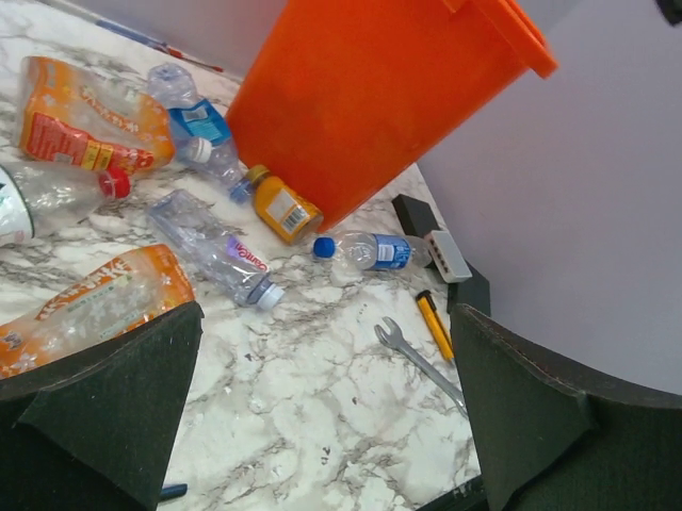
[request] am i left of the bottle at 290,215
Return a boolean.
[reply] false
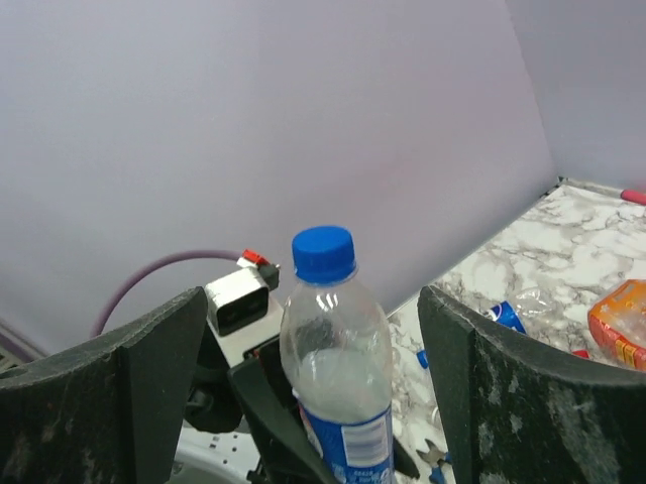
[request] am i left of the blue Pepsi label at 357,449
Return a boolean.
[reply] true
